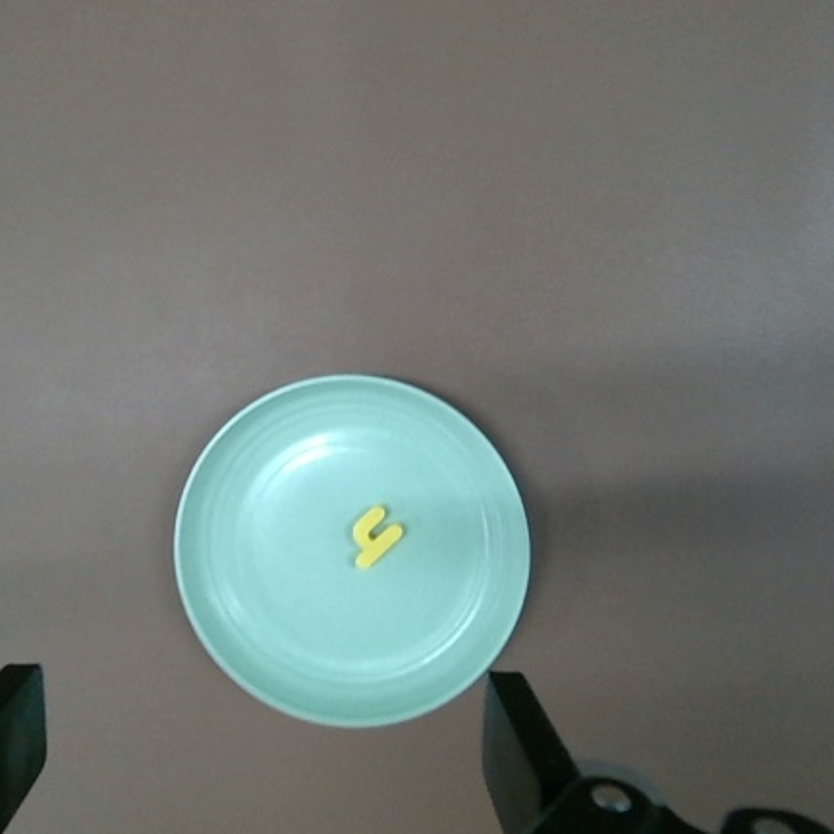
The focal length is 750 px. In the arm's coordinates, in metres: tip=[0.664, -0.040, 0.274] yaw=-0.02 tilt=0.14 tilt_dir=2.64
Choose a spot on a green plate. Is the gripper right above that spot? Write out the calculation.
Green plate: pixel (352, 549)
Going straight down, the gripper lands at: (353, 520)
Error right in the image ~ -0.002 m
Error up in the image ~ -0.017 m
Image right, in the arm's axes = (cos(yaw), sin(yaw)) = (cos(-0.02), sin(-0.02)) = (1.000, -0.020)
Image up, in the arm's axes = (-sin(yaw), cos(yaw)) = (0.020, 1.000)
Move = error right * image right + error up * image up = -0.002 * (1.000, -0.020) + (-0.017) * (0.020, 1.000) = (-0.002, -0.017) m
New position = tip + move = (0.664, -0.040) + (-0.002, -0.017) = (0.662, -0.057) m
Distance to move = sqrt((-0.002)**2 + (-0.017)**2) = 0.017 m
Lined up (within 0.02 m)? 0.017 < 0.02, so yes
